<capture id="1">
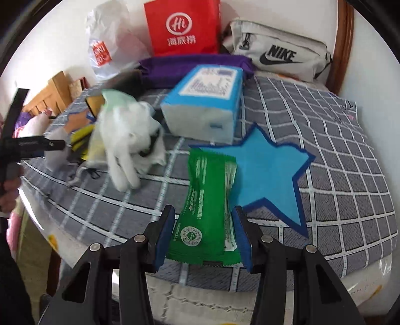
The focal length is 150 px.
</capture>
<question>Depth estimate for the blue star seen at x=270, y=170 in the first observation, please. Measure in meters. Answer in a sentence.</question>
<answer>The depth at the blue star seen at x=270, y=170 in the first observation is 0.164m.</answer>
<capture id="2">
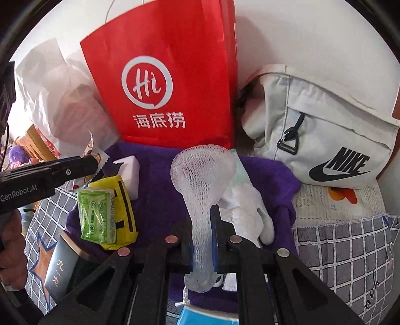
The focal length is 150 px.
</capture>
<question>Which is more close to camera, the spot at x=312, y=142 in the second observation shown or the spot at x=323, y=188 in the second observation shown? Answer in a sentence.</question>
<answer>Of the spot at x=312, y=142 in the second observation shown and the spot at x=323, y=188 in the second observation shown, the shallower in depth is the spot at x=312, y=142 in the second observation shown.</answer>
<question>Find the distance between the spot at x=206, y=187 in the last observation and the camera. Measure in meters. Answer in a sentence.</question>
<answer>The range from the camera to the spot at x=206, y=187 in the last observation is 0.146m.</answer>
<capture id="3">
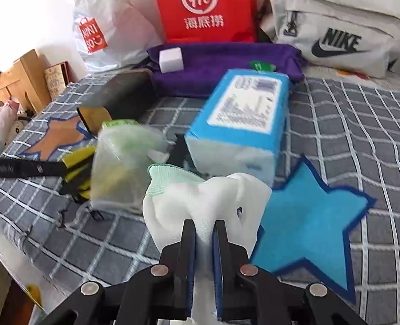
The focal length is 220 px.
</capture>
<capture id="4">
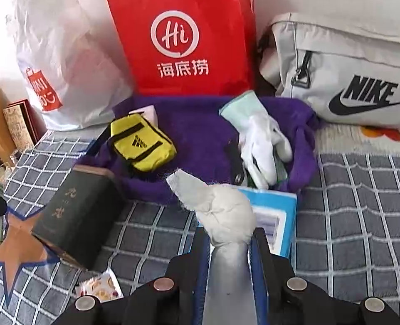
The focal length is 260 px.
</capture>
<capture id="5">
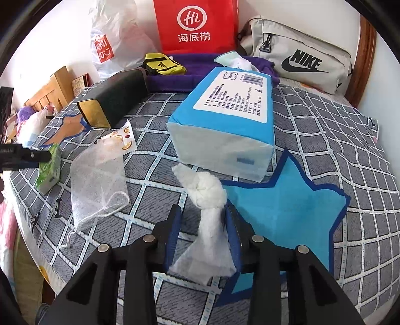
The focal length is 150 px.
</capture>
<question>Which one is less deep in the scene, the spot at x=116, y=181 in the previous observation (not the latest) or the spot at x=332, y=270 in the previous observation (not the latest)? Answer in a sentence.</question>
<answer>Out of the spot at x=116, y=181 in the previous observation (not the latest) and the spot at x=332, y=270 in the previous observation (not the latest), closest to the camera is the spot at x=332, y=270 in the previous observation (not the latest).</answer>
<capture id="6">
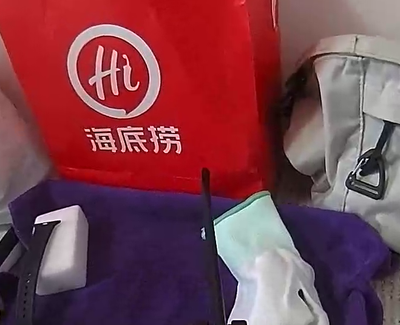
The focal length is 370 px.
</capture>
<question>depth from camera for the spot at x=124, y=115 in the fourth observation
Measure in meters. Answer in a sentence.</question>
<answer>The estimated depth of the spot at x=124, y=115 in the fourth observation from the camera is 0.469m.</answer>
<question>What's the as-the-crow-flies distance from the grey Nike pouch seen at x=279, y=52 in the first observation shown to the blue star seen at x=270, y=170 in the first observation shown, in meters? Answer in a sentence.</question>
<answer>The distance separating the grey Nike pouch seen at x=279, y=52 in the first observation shown and the blue star seen at x=270, y=170 in the first observation shown is roughly 0.409m.</answer>
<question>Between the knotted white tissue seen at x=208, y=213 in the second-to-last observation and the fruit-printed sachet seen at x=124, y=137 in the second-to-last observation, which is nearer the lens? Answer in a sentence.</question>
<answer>For the fruit-printed sachet seen at x=124, y=137 in the second-to-last observation versus the knotted white tissue seen at x=208, y=213 in the second-to-last observation, closer to the camera is the knotted white tissue.</answer>
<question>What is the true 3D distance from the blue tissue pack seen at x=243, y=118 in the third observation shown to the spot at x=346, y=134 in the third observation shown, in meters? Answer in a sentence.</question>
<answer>The real-world distance between the blue tissue pack seen at x=243, y=118 in the third observation shown and the spot at x=346, y=134 in the third observation shown is approximately 0.150m.</answer>
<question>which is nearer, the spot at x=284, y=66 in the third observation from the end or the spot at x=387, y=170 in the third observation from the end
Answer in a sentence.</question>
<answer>Weighing the spot at x=284, y=66 in the third observation from the end against the spot at x=387, y=170 in the third observation from the end for camera distance, the nearer is the spot at x=387, y=170 in the third observation from the end.</answer>
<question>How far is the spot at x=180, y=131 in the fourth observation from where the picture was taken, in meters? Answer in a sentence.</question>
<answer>The z-distance from the camera to the spot at x=180, y=131 in the fourth observation is 0.436m.</answer>
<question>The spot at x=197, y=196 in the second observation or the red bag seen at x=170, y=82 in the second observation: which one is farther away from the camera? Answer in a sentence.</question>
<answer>Comparing how far the spot at x=197, y=196 in the second observation and the red bag seen at x=170, y=82 in the second observation are from the camera, the farther is the red bag seen at x=170, y=82 in the second observation.</answer>
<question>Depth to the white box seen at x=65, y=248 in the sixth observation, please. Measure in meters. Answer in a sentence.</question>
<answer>The estimated depth of the white box seen at x=65, y=248 in the sixth observation from the camera is 0.308m.</answer>
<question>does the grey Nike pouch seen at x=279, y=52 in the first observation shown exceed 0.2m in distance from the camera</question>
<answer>yes</answer>
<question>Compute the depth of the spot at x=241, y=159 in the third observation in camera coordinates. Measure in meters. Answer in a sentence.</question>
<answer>The depth at the spot at x=241, y=159 in the third observation is 0.212m.</answer>
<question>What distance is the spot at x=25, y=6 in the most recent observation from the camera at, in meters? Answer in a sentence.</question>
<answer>The z-distance from the camera to the spot at x=25, y=6 in the most recent observation is 0.274m.</answer>
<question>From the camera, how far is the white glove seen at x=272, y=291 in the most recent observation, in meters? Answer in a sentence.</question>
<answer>The distance from the camera to the white glove seen at x=272, y=291 in the most recent observation comes out to 0.231m.</answer>
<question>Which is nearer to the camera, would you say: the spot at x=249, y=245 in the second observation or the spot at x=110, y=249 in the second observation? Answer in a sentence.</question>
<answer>The nearer to the camera, of the spot at x=249, y=245 in the second observation and the spot at x=110, y=249 in the second observation, is the spot at x=249, y=245 in the second observation.</answer>
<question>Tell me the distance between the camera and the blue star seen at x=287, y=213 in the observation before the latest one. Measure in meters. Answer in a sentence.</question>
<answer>Along the camera's viewing axis, the blue star seen at x=287, y=213 in the observation before the latest one is 0.120m out.</answer>
